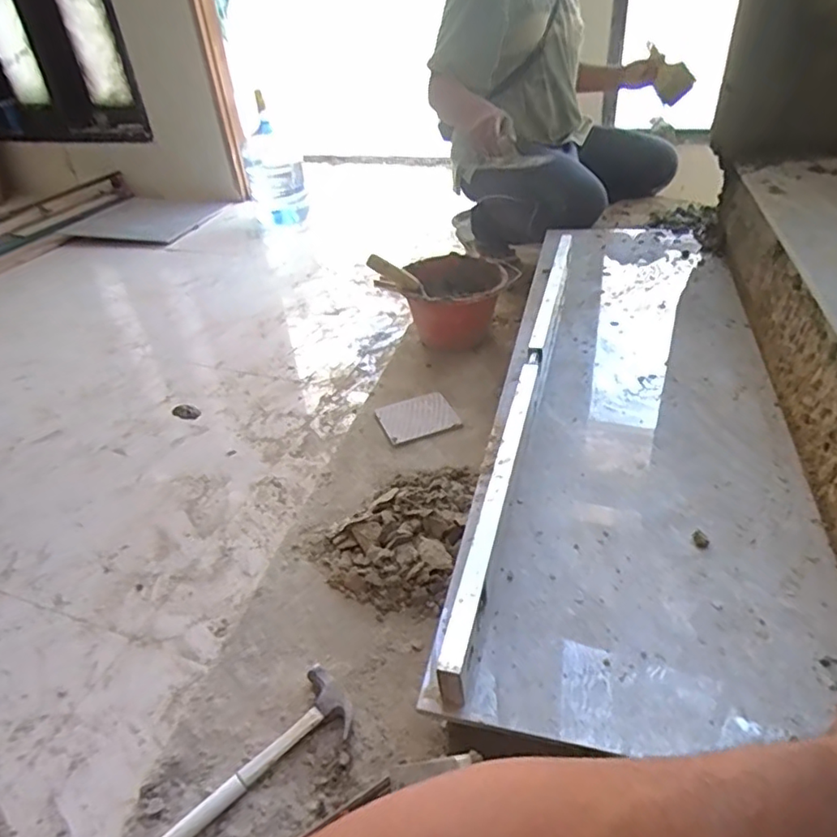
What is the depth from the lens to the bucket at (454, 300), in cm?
135.4
